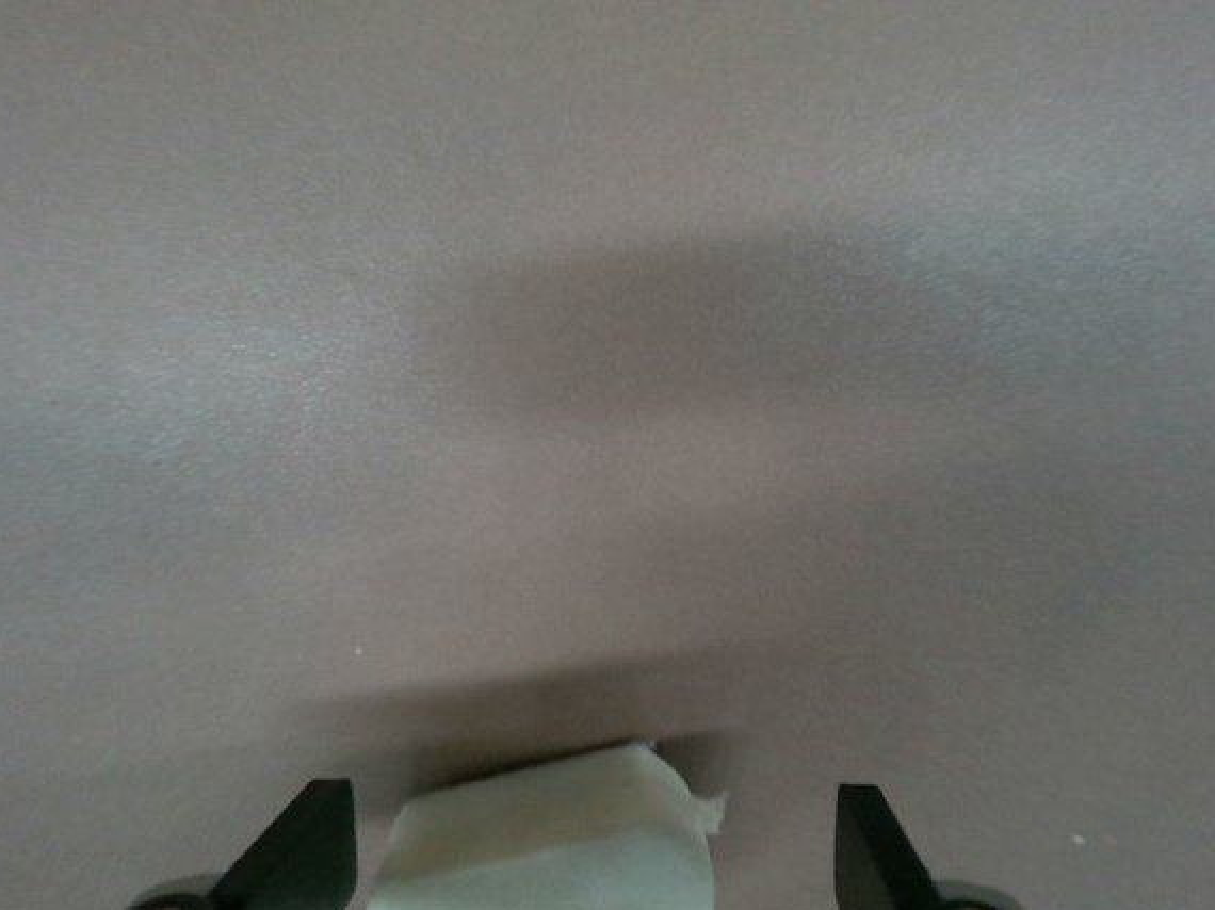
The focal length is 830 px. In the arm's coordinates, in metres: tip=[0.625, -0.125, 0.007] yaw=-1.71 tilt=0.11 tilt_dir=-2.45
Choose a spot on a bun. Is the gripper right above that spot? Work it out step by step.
Bun: pixel (544, 906)
Going straight down, the gripper lands at: (594, 832)
Offset right in the image ≈ -0.009 m
Offset up in the image ≈ -0.001 m
Image right, in the arm's axes = (cos(yaw), sin(yaw)) = (cos(-1.71), sin(-1.71)) = (-0.139, -0.990)
Image up, in the arm's axes = (-sin(yaw), cos(yaw)) = (0.990, -0.139)
Move = offset right × image right + offset up × image up = -0.009 × (-0.139, -0.990) + (-0.001) × (0.990, -0.139) = (0.000, 0.009) m
Target = tip + move = (0.625, -0.125) + (0.000, 0.009) = (0.625, -0.116) m
Length of the move = √(0.000² + 0.009²) = 0.009 m
Lined up (within 0.02 m)? 0.009 < 0.02, so yes
